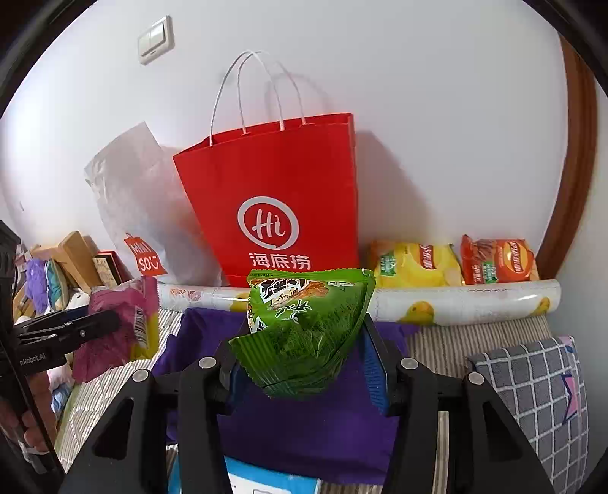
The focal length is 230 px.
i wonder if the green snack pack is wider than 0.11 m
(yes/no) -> no
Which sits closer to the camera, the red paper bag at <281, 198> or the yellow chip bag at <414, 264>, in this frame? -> In the comparison between the red paper bag at <281, 198> and the yellow chip bag at <414, 264>, the closer to the camera is the red paper bag.
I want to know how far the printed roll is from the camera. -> The printed roll sits 0.270 m from the camera.
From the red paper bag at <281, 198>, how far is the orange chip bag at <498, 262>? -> The distance from the red paper bag at <281, 198> to the orange chip bag at <498, 262> is 0.384 m.
